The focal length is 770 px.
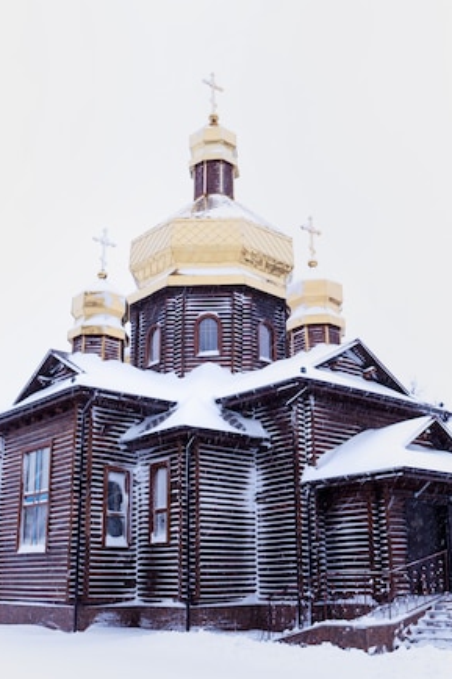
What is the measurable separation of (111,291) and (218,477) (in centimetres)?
796

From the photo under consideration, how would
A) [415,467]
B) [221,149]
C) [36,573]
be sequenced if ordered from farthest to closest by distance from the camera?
1. [221,149]
2. [36,573]
3. [415,467]

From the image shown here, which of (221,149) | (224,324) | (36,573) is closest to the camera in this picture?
(36,573)

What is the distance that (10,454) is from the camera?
67.9ft

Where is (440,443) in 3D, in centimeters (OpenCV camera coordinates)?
(511, 248, 1824)

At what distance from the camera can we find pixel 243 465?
18.3 m

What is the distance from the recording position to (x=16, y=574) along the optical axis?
19.1 metres

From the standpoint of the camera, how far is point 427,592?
16.7 meters

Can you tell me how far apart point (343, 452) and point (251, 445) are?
228 centimetres

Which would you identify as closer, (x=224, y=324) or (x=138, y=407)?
(x=138, y=407)

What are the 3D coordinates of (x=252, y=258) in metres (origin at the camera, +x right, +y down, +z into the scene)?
(0.81, -2.44, 23.68)

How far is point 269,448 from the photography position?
18.3 metres

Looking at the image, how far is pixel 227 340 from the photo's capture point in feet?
75.2

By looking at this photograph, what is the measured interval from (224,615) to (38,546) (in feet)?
16.3

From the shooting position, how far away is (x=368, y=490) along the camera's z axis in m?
16.0

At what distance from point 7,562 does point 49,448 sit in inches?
137

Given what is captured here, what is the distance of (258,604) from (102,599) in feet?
11.6

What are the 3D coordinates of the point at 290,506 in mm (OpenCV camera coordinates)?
(1452, 3771, 17322)

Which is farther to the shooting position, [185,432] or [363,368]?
[363,368]

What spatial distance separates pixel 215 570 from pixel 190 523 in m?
1.20

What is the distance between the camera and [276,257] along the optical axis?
79.3 ft

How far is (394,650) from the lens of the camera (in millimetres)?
13256

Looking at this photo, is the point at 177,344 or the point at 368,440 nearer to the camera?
the point at 368,440
